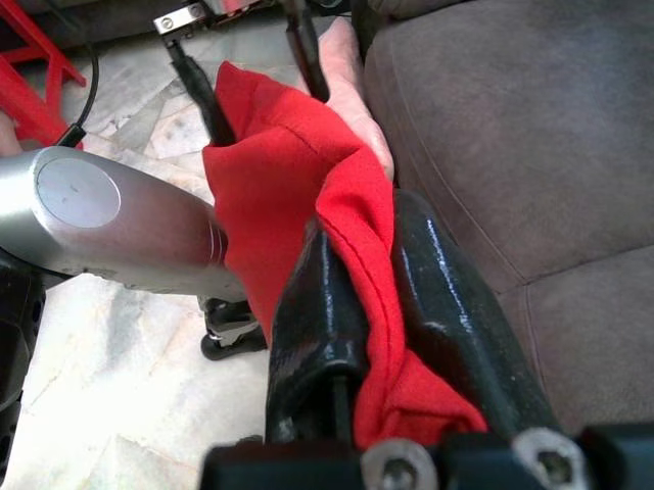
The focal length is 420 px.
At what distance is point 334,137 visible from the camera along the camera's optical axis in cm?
10.0

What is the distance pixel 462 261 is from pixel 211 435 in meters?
0.84

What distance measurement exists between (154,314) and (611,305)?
841mm

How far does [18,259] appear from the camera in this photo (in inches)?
9.53

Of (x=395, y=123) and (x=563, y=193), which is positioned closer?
(x=563, y=193)

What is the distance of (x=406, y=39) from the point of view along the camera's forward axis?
0.61 metres

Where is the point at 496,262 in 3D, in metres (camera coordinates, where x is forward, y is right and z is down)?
(0.479, 0.198, 0.029)

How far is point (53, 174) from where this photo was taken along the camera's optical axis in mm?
239

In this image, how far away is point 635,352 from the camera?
0.41 metres

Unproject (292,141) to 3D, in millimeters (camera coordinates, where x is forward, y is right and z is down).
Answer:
(109, -9, -26)

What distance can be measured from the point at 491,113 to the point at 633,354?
31.0 cm

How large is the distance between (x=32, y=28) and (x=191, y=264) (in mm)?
1082

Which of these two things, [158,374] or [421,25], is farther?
[158,374]

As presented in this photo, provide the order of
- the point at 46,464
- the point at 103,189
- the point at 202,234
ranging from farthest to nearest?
1. the point at 46,464
2. the point at 202,234
3. the point at 103,189

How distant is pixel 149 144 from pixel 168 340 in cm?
52.1

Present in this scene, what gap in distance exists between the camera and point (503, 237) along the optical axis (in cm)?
47.7

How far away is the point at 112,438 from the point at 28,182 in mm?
737

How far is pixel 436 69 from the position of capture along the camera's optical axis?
56.7 cm

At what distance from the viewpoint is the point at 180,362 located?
2.809 ft

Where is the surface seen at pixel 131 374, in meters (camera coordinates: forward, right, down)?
(0.848, -0.404, 0.282)

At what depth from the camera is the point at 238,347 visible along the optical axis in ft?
2.72

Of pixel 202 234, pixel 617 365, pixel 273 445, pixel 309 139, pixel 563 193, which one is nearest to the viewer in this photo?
pixel 273 445

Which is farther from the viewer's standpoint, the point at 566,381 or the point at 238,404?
the point at 238,404
